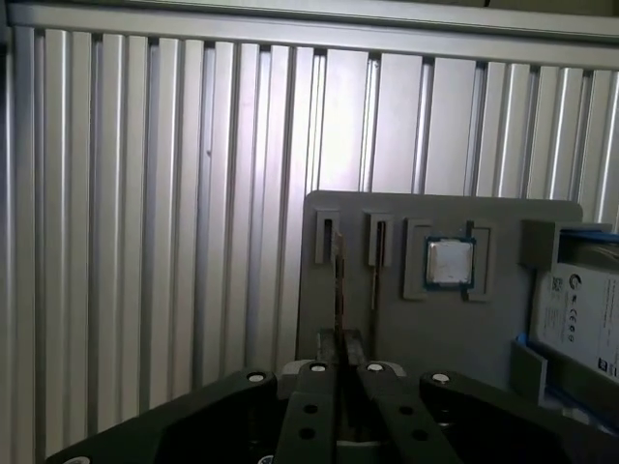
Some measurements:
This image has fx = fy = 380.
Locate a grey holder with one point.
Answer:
<464, 338>
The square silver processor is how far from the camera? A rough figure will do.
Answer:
27 cm.
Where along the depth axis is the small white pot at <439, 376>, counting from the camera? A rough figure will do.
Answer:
Not found.
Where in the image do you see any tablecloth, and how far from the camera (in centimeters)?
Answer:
Tablecloth not visible.
